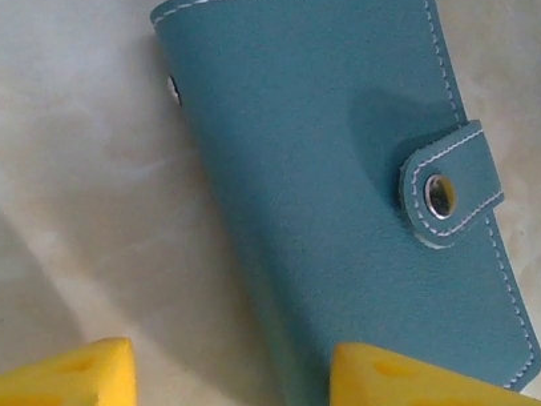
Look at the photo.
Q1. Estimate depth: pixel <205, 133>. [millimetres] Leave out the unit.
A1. 98

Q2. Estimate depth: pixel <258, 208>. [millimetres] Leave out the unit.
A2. 98

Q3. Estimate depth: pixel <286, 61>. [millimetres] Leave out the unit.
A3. 104

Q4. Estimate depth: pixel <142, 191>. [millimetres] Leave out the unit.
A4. 104

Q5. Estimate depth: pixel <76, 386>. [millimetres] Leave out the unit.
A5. 72

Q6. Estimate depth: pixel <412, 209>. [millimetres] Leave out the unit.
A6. 113

